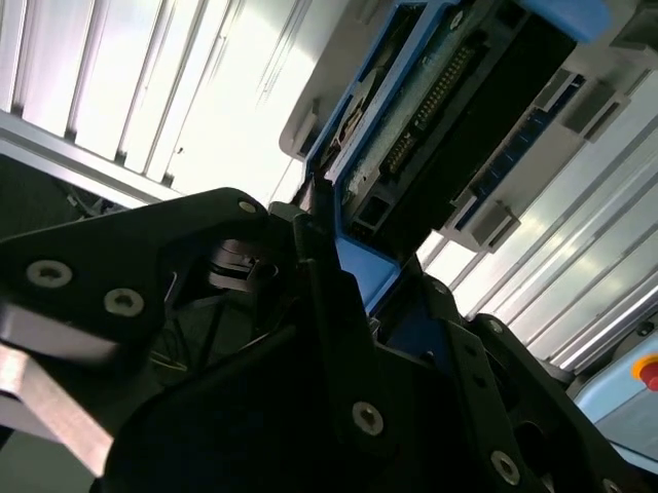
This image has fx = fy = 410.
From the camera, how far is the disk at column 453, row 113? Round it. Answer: 4 inches.
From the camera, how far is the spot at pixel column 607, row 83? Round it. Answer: 12 inches.
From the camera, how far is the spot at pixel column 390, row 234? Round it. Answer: 5 inches.
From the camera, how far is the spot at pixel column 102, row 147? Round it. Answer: 13 inches.
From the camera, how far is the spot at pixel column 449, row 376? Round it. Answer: 3 inches.
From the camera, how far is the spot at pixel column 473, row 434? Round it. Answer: 3 inches.
